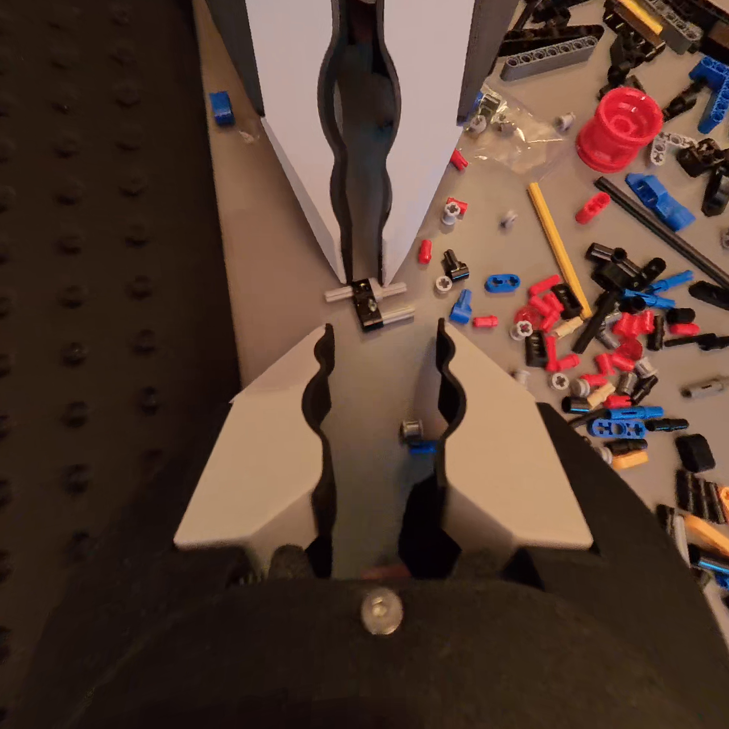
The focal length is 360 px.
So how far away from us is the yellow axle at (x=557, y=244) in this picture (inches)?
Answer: 6.4 in
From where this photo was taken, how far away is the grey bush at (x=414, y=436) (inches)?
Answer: 5.7 in
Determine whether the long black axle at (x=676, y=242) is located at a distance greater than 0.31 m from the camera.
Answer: no
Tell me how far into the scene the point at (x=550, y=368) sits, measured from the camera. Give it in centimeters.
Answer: 15.0 cm
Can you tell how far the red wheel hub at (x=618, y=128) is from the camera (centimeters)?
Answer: 17.0 cm
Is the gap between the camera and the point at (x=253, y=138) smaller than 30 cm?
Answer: yes
